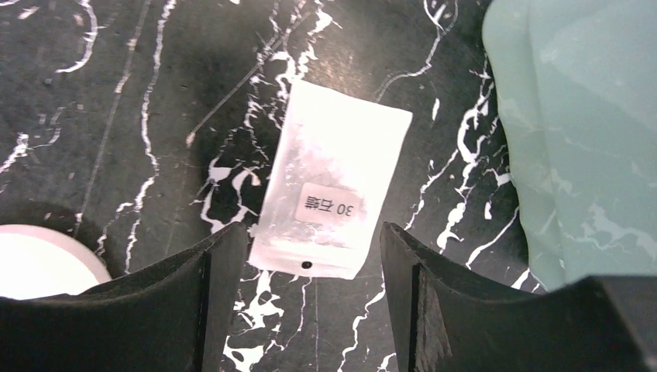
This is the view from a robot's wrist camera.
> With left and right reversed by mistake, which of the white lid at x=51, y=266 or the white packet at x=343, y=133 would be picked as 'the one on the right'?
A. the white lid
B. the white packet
A.
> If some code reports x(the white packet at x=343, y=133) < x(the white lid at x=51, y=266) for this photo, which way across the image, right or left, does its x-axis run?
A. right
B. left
B.
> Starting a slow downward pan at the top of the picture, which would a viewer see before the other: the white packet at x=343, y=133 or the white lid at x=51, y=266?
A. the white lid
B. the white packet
B.
